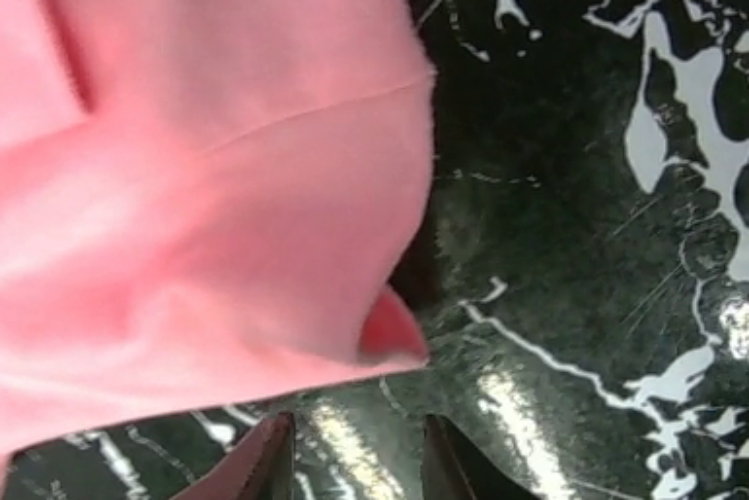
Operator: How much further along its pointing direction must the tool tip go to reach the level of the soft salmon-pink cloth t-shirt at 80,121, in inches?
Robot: 1.2 inches more.
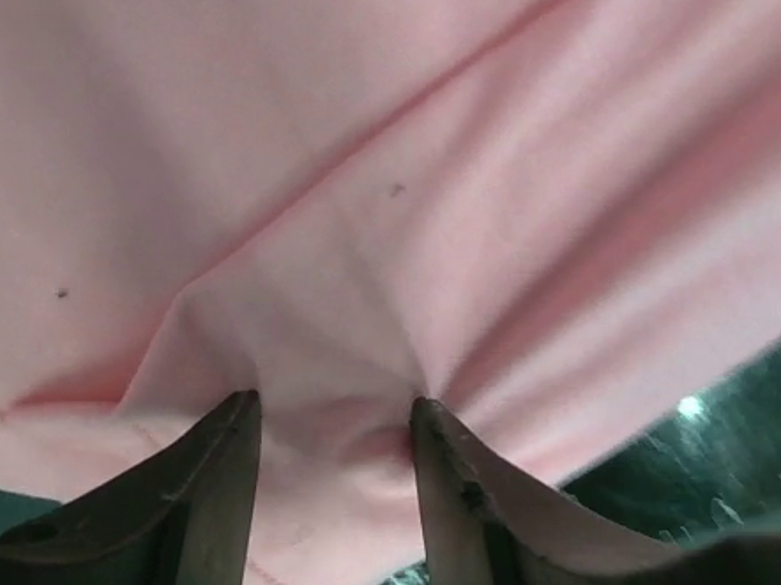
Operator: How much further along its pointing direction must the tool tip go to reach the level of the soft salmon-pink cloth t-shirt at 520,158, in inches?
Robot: 0.7 inches more.
